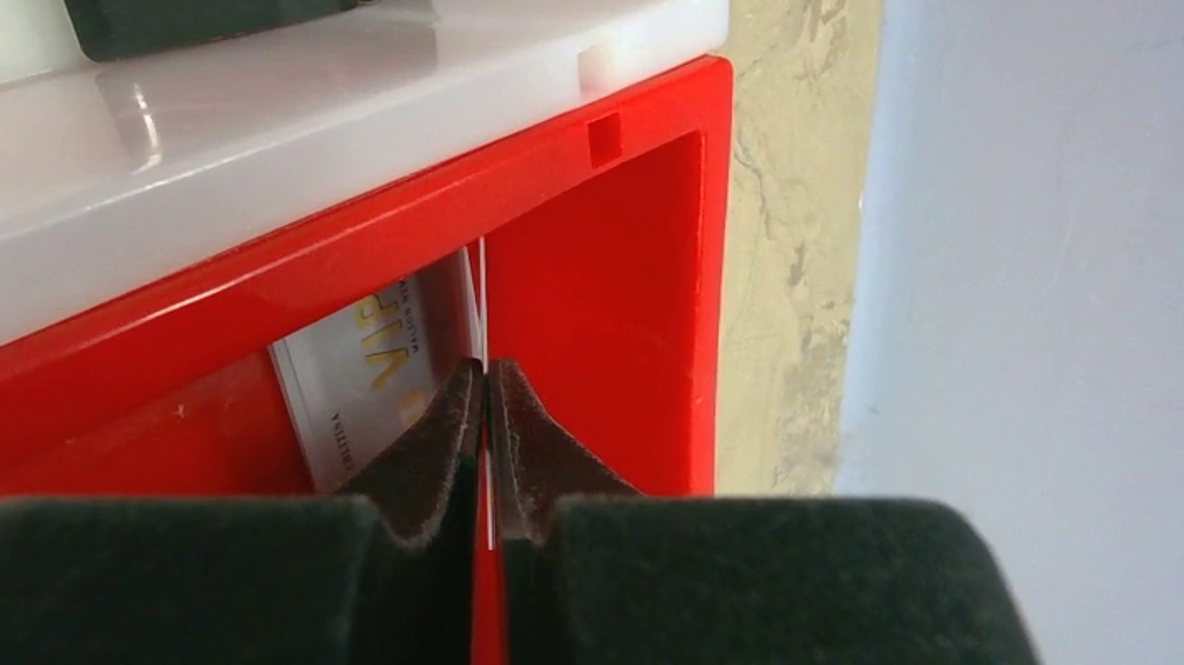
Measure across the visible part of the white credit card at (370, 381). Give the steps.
True span: about 5.1 cm
Edge pixels: (293, 421), (477, 327)
Span in pixels = sqrt((477 - 293)^2 + (421 - 327)^2) = 207 px
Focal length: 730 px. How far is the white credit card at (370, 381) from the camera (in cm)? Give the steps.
Depth = focal length * true span / span in pixels = 730 * 5.1 / 207 = 18.0 cm
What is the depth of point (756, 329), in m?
0.343
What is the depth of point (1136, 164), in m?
0.324
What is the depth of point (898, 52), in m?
0.360
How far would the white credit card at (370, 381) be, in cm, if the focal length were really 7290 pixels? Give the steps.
Depth = focal length * true span / span in pixels = 7290 * 5.1 / 207 = 179.6 cm
